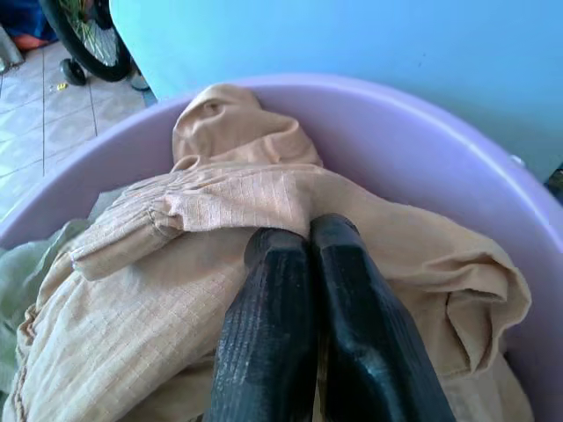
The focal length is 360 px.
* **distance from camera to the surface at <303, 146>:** 23 cm
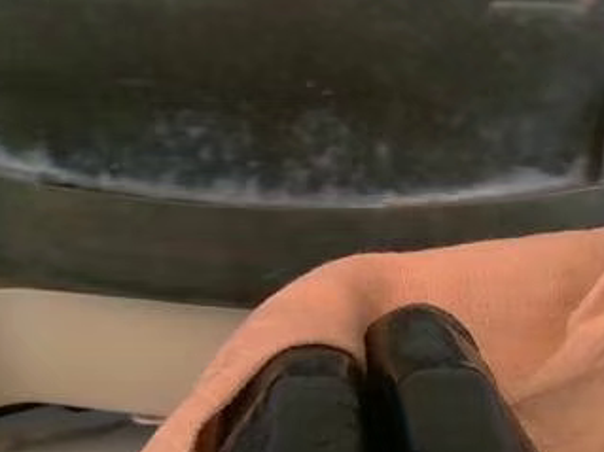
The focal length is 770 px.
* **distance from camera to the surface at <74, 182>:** 35 cm
